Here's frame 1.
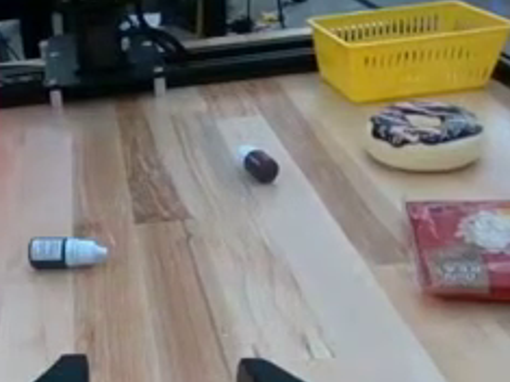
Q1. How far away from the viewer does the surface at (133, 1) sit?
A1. 72.6 centimeters

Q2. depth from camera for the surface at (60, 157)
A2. 60.1 centimeters

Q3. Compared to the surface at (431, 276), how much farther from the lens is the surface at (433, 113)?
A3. 17.6 centimeters

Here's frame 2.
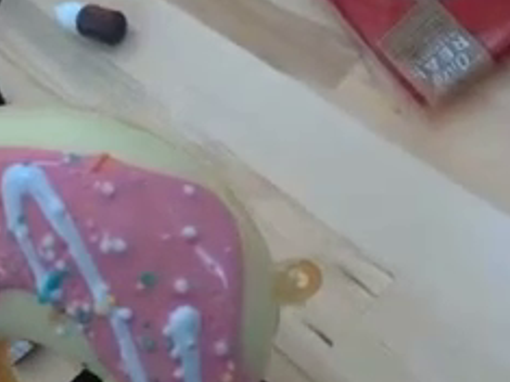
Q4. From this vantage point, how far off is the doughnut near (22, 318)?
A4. 8.6 centimeters

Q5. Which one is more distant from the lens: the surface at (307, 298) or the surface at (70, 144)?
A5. the surface at (307, 298)

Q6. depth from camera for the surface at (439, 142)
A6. 31.9 centimeters

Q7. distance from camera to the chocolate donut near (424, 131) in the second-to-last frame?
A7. 55.8 centimeters

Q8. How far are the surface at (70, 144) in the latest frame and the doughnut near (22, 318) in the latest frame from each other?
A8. 2.3 centimeters

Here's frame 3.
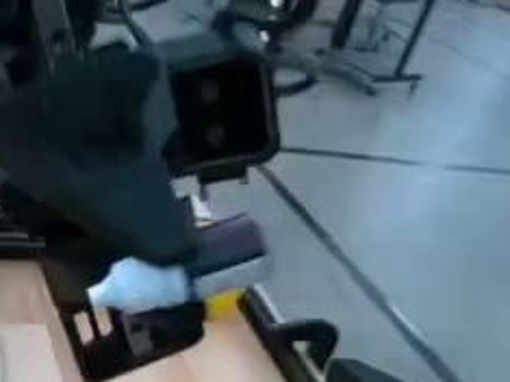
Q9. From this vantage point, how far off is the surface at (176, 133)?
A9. 28.8 centimeters

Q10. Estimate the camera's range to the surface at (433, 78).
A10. 588.7 centimeters

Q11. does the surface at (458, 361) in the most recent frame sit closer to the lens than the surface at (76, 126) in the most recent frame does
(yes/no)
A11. no

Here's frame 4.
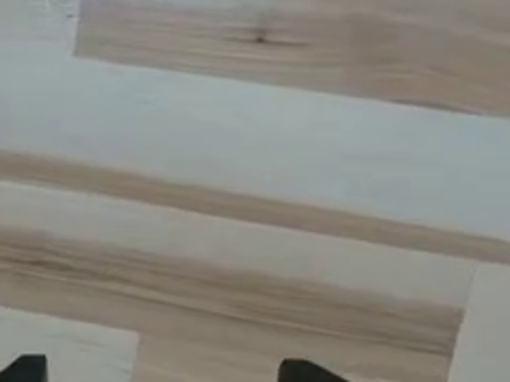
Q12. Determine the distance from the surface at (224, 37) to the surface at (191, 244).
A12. 6.7 centimeters

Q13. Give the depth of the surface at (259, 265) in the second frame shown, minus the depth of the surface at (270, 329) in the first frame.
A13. -29.5 centimeters

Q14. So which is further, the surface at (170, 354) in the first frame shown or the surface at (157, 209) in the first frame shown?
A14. the surface at (157, 209) in the first frame shown

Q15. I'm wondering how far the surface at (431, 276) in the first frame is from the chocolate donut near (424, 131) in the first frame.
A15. 17.7 centimeters

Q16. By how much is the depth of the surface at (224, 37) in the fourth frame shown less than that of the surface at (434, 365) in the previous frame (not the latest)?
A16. 228.5 centimeters

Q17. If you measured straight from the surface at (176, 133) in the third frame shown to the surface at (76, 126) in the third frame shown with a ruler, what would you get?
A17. 7.0 centimeters

